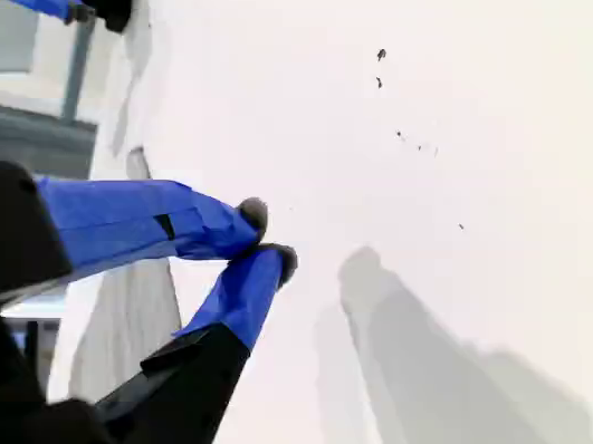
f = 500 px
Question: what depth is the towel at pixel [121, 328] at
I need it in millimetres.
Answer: 413 mm

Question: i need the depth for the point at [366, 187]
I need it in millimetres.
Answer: 157 mm

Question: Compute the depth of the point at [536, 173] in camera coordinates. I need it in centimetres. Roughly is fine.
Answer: 11 cm

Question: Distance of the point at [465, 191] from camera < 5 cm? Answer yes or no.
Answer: no

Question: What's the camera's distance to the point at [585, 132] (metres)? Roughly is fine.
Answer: 0.10 m

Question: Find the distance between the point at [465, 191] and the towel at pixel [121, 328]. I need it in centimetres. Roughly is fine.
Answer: 36 cm

